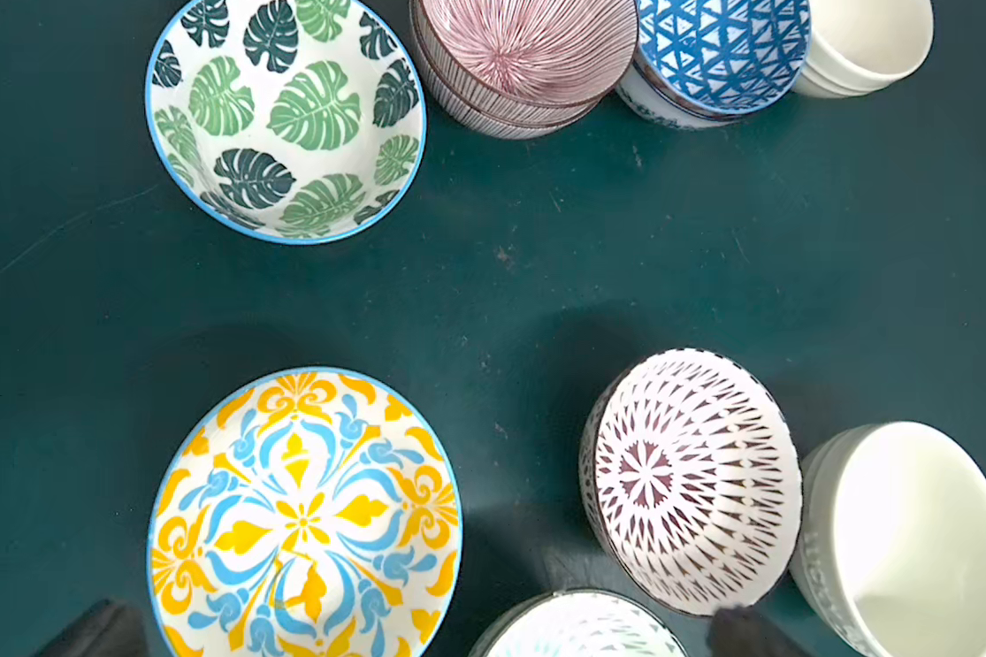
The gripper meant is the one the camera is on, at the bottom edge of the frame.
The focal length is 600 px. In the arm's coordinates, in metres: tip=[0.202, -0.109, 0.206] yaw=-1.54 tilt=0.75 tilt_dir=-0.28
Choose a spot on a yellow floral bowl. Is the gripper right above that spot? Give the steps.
Yellow floral bowl: pixel (308, 530)
Going straight down, the gripper lands at: (316, 520)
Gap right in the image ≈ -0.003 m
Gap up in the image ≈ -0.004 m
Image right, in the arm's axes = (cos(yaw), sin(yaw)) = (cos(-1.54), sin(-1.54)) = (0.031, -1.000)
Image up, in the arm's axes = (-sin(yaw), cos(yaw)) = (1.000, 0.031)
Move = gap right × image right + gap up × image up = -0.003 × (0.031, -1.000) + (-0.004) × (1.000, 0.031) = (-0.004, 0.003) m
Target = tip + move = (0.202, -0.109) + (-0.004, 0.003) = (0.198, -0.106) m
Length of the move = √((-0.004)² + 0.003²) = 0.005 m
Lined up (within 0.02 m)? 0.005 < 0.02, so yes
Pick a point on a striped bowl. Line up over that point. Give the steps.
Striped bowl: pixel (526, 3)
Going straight down, the gripper lands at: (316, 520)
Gap right in the image ≈ 0.103 m
Gap up in the image ≈ 0.253 m
Image right, in the arm's axes = (cos(yaw), sin(yaw)) = (cos(-1.54), sin(-1.54)) = (0.031, -1.000)
Image up, in the arm's axes = (-sin(yaw), cos(yaw)) = (1.000, 0.031)
Move = gap right × image right + gap up × image up = 0.103 × (0.031, -1.000) + 0.253 × (1.000, 0.031) = (0.256, -0.095) m
Target = tip + move = (0.202, -0.109) + (0.256, -0.095) = (0.458, -0.204) m
Length of the move = √(0.256² + (-0.095)²) = 0.273 m
Lined up before the move (within 0.02 m)? 0.273 ≥ 0.02, so no
